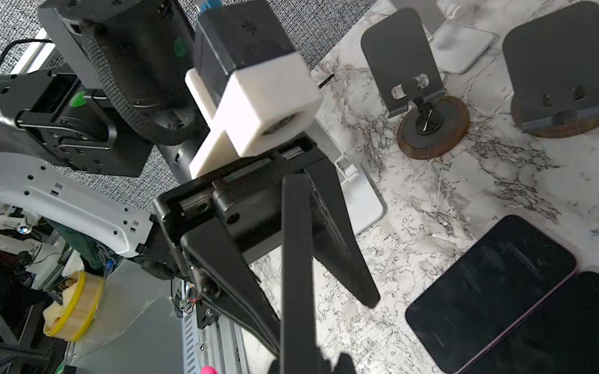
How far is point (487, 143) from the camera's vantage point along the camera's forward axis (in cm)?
37.4

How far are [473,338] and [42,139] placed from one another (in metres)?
0.391

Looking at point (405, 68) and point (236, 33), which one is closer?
point (236, 33)

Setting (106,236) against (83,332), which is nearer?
(106,236)

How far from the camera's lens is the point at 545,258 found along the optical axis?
0.910 ft

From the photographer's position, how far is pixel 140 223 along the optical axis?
47.9 centimetres

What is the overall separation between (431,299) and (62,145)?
0.349 meters

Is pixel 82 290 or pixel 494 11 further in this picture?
pixel 82 290

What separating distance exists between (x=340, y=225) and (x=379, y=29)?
0.272 meters

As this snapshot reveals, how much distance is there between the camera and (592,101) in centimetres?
29.3

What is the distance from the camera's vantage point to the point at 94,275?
88.0 cm

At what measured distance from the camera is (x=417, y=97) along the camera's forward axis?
1.286ft

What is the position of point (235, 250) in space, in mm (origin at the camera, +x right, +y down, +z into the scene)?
(-32, 29, 159)

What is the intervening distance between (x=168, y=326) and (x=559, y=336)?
0.585 meters

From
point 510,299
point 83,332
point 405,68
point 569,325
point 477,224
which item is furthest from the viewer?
point 83,332

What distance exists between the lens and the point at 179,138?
21.1 cm

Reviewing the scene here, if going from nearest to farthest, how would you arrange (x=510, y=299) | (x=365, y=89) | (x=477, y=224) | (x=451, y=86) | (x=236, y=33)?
(x=236, y=33) < (x=510, y=299) < (x=477, y=224) < (x=451, y=86) < (x=365, y=89)

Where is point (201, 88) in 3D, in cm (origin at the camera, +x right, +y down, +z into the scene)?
(-4.1, -3.8, 13.5)

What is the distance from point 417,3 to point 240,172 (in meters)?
0.405

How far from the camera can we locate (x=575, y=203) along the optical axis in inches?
11.50

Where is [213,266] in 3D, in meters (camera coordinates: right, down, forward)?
(-0.041, 0.036, 0.154)

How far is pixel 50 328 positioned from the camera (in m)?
0.803

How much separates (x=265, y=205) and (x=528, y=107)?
0.285 metres
